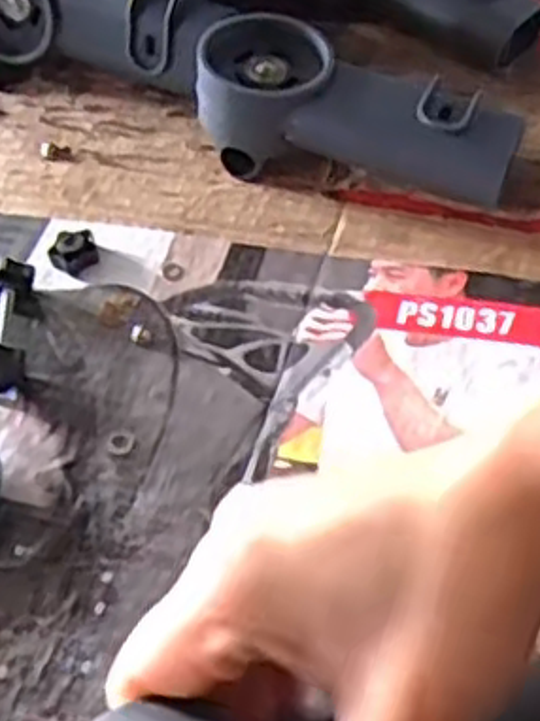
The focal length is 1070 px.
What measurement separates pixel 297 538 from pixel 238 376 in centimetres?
22.8

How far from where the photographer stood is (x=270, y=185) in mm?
534

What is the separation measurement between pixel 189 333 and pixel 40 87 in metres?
0.212

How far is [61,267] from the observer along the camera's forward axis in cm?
50.8

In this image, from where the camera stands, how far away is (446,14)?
0.580 m

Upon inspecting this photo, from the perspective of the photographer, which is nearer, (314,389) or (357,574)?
(357,574)

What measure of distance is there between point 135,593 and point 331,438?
0.311 feet

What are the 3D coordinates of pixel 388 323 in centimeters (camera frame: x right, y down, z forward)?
(5.3, -1.7, 47.5)

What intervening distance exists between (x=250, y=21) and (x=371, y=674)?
377 mm

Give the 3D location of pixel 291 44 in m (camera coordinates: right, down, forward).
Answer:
(0.011, -0.160, 0.527)

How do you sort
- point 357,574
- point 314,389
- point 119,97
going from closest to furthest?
point 357,574 → point 314,389 → point 119,97

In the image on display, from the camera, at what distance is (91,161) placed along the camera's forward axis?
56.2 centimetres

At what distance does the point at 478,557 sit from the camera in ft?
0.774

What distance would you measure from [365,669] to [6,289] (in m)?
0.305

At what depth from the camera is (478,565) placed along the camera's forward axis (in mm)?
236

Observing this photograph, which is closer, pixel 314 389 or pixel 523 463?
pixel 523 463

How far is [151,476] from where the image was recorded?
442mm

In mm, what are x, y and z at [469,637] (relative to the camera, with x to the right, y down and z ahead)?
(42, 58, 232)

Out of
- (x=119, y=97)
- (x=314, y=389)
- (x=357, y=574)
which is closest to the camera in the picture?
(x=357, y=574)

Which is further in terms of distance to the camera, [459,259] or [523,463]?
[459,259]

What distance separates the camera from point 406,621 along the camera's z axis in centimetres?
23.4

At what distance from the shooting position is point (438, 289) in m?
0.485

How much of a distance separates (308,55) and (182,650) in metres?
0.356
